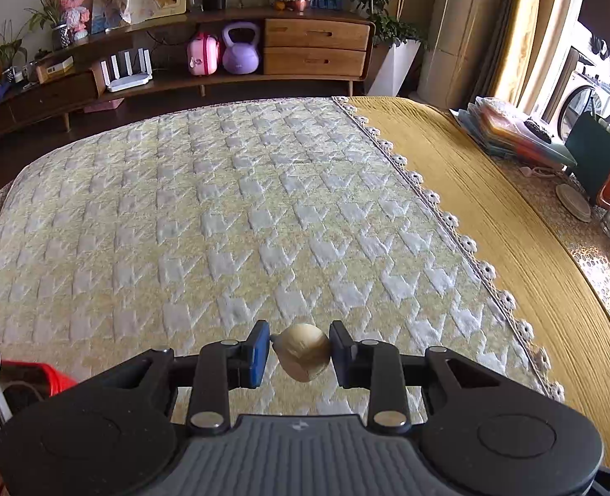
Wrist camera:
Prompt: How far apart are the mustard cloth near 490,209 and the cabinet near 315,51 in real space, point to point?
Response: about 131.2 cm

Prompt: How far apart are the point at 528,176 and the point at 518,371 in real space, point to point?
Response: about 35.6 cm

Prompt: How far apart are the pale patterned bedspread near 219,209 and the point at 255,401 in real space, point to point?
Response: about 17.9 cm

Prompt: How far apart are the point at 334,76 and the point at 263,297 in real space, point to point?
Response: about 148.2 cm

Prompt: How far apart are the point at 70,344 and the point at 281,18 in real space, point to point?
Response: about 145.8 cm

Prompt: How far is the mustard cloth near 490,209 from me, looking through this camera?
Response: about 33.3 cm

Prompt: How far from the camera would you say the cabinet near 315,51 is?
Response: about 127.9 cm

